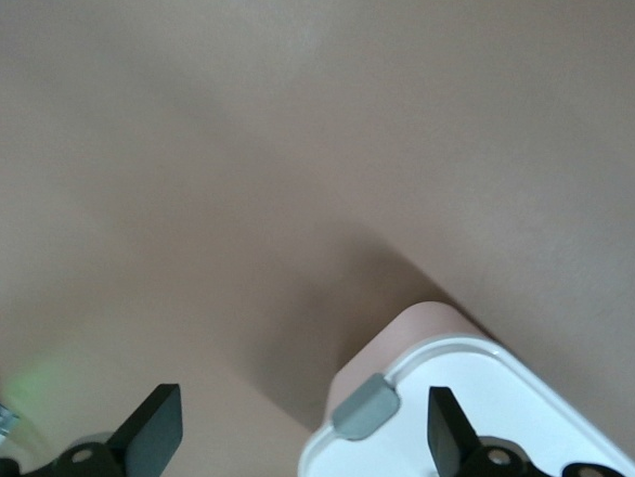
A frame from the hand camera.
depth check: the clip @ (365, 405) beyond the point at (14, 126)?
A. Yes B. No
B
Estimate depth: the point at (533, 227).
A. 0.216 meters B. 0.984 meters C. 2.101 meters D. 0.461 meters
D
Depth order question: does the point at (461, 466) come after the point at (191, 73) going away from the camera?
A. Yes B. No
B
From where this photo was taken, how far away is the point at (30, 255)?
A. 0.511 meters B. 0.928 meters
A
camera to the point at (143, 388) distance pls
A. 1.077 meters B. 0.551 meters
B
